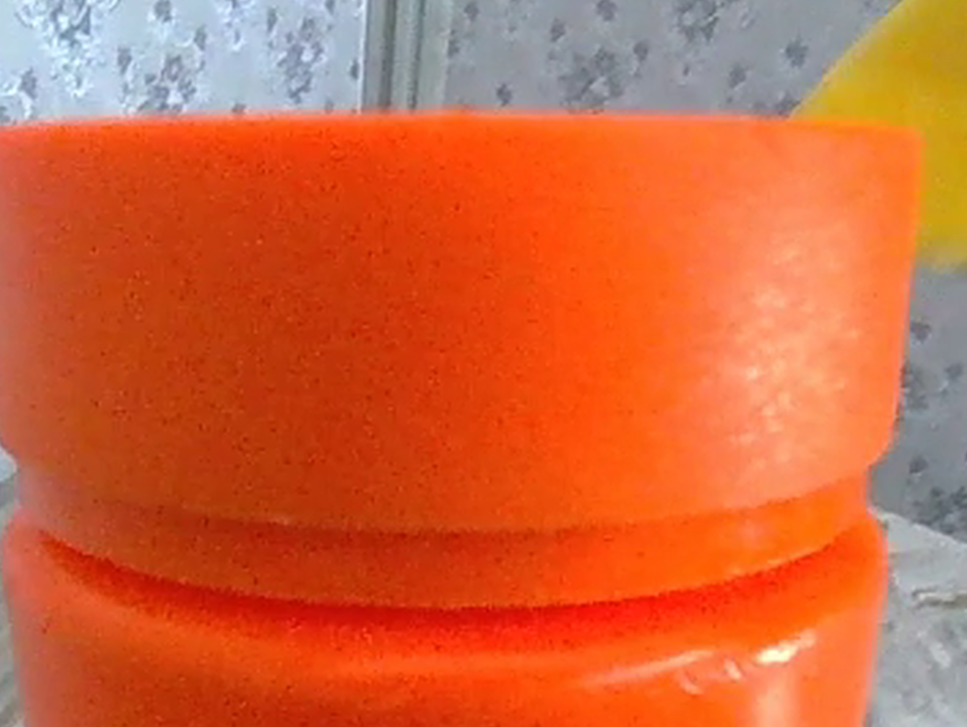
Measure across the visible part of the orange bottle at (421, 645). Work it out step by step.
Real span ≈ 4.3 cm
Edges: (15, 645), (872, 645)
Apparent span = 872 - 15 = 857 px
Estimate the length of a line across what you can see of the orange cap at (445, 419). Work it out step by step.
Real span ≈ 1.9 cm
Edges: (445, 116), (445, 602)
Apparent span = 602 - 116 = 486 px
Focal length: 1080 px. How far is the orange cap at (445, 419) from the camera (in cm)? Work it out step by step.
Depth = focal length × real span / apparent span = 1080 × 1.9 / 486 = 4.2 cm
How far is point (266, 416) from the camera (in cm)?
4.2
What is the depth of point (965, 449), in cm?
64.0
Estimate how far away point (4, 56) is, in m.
0.474
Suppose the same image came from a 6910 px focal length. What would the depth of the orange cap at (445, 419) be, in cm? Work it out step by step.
Depth = focal length × real span / apparent span = 6910 × 1.9 / 486 = 27.0 cm
